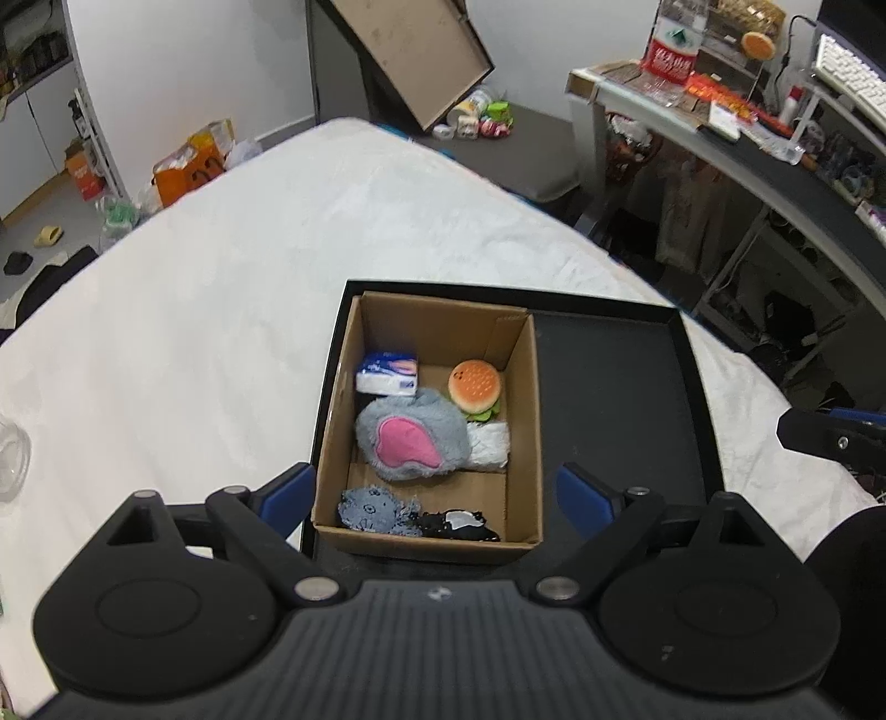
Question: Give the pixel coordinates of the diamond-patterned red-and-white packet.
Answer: I can't spot any diamond-patterned red-and-white packet.

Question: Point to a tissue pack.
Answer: (386,375)

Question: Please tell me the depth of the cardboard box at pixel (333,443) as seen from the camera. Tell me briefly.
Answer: Close to 11.4 inches.

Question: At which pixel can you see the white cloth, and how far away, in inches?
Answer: (489,446), 13.9 inches

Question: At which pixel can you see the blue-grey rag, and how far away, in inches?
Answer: (377,510), 12.2 inches

